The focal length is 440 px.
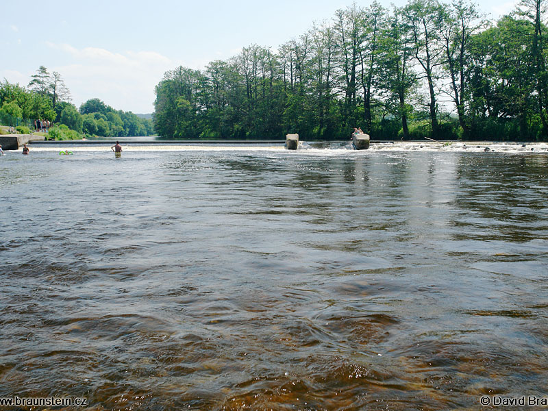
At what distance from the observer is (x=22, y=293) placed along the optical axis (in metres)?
4.55

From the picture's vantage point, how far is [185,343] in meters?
3.40

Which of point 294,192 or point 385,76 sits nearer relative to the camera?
point 294,192

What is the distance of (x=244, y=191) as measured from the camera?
13296mm

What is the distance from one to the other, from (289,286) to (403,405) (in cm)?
221

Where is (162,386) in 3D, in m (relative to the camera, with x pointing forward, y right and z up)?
(2.84, -0.72, -1.16)

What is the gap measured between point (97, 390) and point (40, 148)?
45722 millimetres

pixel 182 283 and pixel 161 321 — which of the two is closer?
pixel 161 321

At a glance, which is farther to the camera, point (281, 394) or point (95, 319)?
point (95, 319)

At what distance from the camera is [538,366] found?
2969 mm

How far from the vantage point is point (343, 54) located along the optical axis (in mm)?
56954

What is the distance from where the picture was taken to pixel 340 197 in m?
11.9

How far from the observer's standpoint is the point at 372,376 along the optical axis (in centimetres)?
292

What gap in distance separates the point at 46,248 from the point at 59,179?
1220 centimetres

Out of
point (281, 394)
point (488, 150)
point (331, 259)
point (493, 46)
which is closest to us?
point (281, 394)

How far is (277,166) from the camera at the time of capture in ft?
76.6

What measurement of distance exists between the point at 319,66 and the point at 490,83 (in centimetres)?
2210

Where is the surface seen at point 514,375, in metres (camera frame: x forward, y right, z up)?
(2.88, 1.60, -1.13)

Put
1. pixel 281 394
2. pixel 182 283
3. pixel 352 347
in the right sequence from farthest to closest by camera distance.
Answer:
pixel 182 283, pixel 352 347, pixel 281 394

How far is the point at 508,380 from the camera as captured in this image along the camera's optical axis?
111 inches

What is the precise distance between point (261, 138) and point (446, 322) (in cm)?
6590

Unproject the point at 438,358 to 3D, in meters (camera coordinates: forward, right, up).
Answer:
(3.11, 1.17, -1.10)

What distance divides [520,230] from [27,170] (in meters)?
21.1
